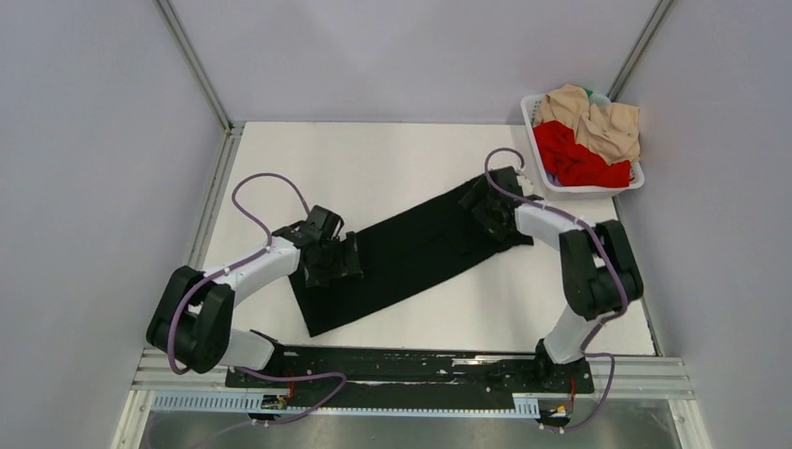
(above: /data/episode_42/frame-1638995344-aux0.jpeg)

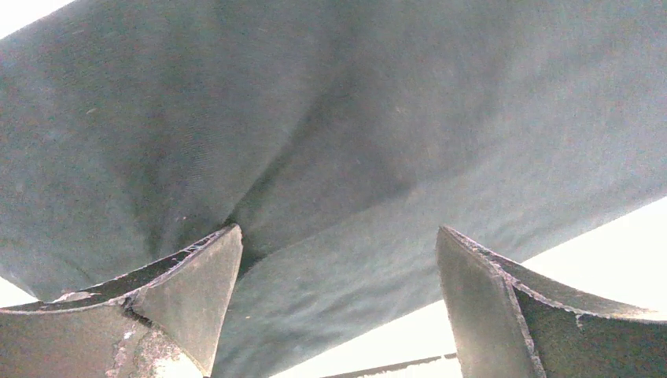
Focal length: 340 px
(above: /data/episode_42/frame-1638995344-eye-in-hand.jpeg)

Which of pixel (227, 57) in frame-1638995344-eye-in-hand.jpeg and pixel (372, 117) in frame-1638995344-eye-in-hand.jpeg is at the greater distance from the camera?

It's pixel (372, 117) in frame-1638995344-eye-in-hand.jpeg.

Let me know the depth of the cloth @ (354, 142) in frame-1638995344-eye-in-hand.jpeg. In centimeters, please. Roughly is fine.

The depth is 14 centimetres.

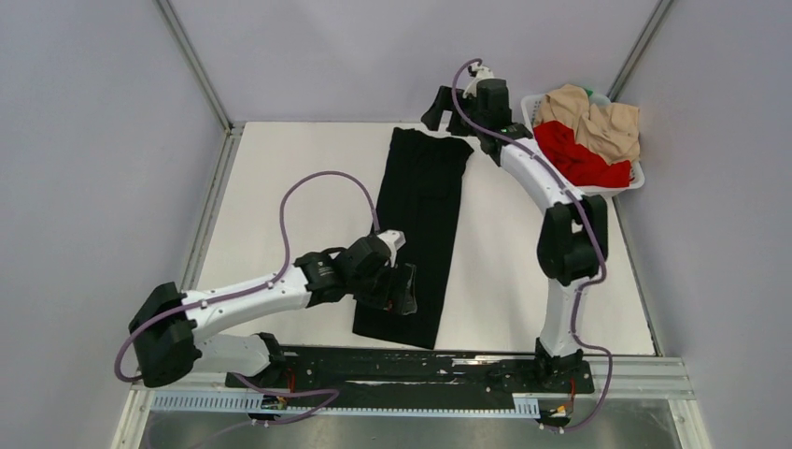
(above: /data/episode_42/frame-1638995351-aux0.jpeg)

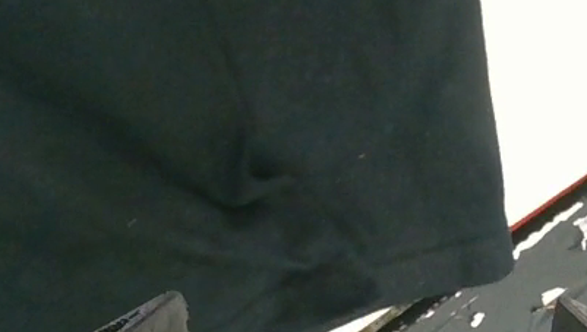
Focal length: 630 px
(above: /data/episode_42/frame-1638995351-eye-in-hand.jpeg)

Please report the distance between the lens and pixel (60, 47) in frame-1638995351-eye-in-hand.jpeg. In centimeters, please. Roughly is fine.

Estimated at 19 centimetres.

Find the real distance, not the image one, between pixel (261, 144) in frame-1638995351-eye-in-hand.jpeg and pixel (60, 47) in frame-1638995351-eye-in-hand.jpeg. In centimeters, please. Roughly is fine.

They're about 7 centimetres apart.

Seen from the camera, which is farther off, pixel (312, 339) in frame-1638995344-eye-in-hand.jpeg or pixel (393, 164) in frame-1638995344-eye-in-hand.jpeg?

The more distant is pixel (312, 339) in frame-1638995344-eye-in-hand.jpeg.

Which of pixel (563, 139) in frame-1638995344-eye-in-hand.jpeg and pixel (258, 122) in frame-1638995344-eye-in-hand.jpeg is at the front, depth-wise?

The closer one is pixel (258, 122) in frame-1638995344-eye-in-hand.jpeg.

